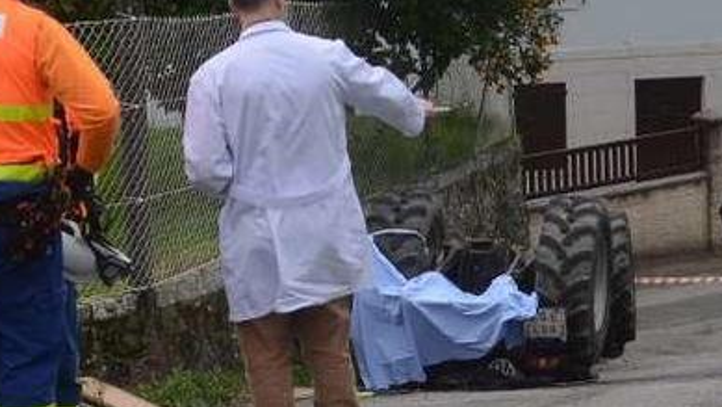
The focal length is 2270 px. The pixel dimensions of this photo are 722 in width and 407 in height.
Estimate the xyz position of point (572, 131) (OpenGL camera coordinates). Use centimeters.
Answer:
(368, 126, -3936)

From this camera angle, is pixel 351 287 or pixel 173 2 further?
pixel 173 2

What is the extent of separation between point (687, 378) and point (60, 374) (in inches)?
264

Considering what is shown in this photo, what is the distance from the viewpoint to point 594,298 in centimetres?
1392

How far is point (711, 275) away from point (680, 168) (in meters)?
3.60

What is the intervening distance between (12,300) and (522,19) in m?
14.1

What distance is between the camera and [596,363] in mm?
14246

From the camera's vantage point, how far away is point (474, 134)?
24.1 m

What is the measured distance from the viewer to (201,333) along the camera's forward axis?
12430mm

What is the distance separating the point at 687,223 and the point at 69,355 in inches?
1030

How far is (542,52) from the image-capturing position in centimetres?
2313

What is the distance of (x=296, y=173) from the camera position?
783 cm

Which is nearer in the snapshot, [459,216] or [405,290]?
[405,290]

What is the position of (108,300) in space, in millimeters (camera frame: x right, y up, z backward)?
(-1275, -487, -11520)

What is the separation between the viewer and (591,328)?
13.4 meters

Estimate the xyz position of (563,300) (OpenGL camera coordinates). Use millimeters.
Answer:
(1197, -571, -13434)

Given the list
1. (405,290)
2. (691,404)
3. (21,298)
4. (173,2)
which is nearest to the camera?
(21,298)

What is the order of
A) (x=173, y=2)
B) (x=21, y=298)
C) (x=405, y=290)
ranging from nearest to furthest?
(x=21, y=298)
(x=405, y=290)
(x=173, y=2)

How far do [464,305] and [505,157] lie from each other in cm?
1301

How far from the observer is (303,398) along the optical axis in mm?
11477

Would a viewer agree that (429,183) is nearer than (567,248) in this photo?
No

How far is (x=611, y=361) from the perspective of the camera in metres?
15.8

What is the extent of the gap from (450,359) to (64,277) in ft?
18.0
